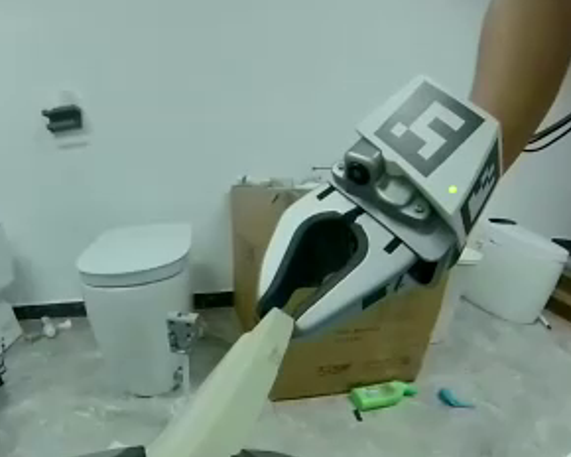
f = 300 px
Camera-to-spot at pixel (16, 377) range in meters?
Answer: ~0.78 m
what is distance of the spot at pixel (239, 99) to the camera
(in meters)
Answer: ~1.59 m
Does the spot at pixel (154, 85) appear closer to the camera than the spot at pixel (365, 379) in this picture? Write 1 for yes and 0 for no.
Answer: 0
